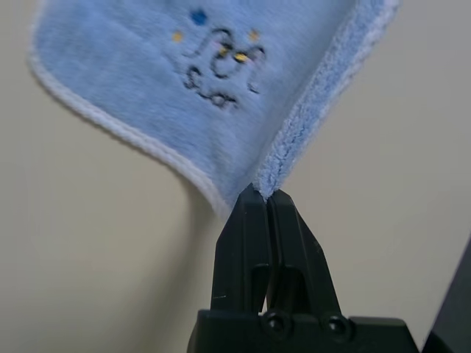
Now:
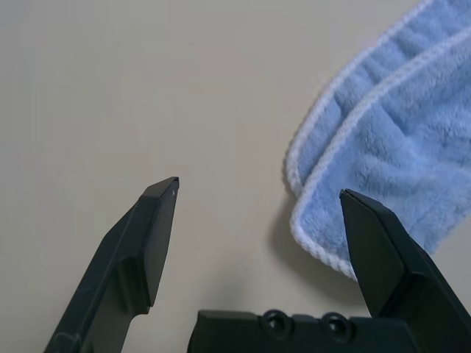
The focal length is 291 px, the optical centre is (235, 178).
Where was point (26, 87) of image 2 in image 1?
out of view
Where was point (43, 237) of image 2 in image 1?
out of view
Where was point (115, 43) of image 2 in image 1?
out of view
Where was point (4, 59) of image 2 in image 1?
out of view
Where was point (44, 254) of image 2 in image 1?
out of view
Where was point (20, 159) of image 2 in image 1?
out of view
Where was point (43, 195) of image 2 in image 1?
out of view
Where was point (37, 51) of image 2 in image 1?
out of view
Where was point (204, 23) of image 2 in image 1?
out of view
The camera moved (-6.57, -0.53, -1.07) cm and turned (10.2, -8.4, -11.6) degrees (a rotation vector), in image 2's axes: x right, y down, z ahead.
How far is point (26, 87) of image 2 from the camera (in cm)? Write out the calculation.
In image 1: out of view, so can't triangulate
Depth ≈ 23.3 cm
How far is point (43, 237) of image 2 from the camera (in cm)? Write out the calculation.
In image 1: out of view, so can't triangulate
Depth ≈ 21.2 cm
